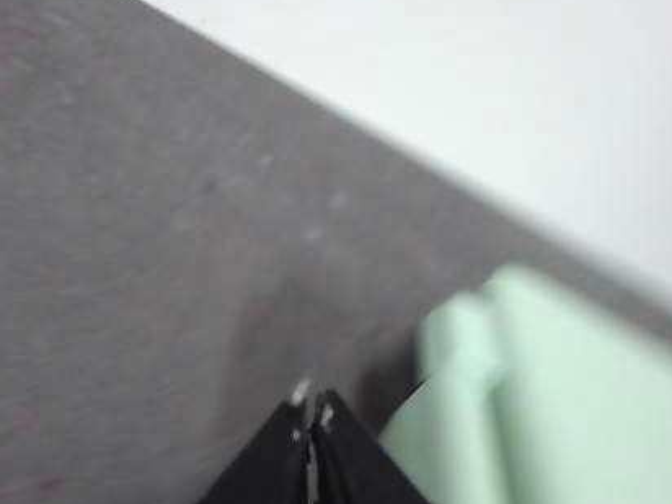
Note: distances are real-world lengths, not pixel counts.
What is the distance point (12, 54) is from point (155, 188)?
0.140 metres

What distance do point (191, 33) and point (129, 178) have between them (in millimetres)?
292

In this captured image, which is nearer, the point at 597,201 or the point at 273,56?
the point at 273,56

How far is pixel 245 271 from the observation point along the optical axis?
39.6 cm

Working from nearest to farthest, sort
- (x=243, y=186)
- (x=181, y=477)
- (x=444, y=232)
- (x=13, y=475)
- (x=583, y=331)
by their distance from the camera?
(x=13, y=475)
(x=181, y=477)
(x=583, y=331)
(x=243, y=186)
(x=444, y=232)

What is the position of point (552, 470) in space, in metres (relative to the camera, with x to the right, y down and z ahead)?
(0.069, 0.070, 0.242)

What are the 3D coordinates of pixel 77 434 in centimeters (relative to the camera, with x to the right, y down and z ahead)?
(-9.2, 6.5, 26.3)

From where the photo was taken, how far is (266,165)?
0.514 meters

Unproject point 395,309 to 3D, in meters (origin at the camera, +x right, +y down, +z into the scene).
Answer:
(0.036, 0.034, 0.444)

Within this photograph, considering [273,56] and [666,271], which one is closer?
[273,56]

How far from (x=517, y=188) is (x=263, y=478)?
2.318ft

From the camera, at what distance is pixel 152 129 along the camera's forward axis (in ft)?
1.550

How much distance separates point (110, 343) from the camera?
0.306 meters

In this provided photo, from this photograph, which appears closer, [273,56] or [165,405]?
[165,405]

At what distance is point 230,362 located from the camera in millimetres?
334

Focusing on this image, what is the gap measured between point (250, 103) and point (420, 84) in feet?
0.641

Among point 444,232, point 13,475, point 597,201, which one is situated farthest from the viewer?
point 597,201

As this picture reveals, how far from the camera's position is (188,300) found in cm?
35.3

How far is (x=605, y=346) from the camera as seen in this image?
0.322m

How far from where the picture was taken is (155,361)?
311mm

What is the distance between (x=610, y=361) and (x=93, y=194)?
0.858ft

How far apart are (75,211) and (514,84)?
478mm

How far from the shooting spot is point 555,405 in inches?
10.48
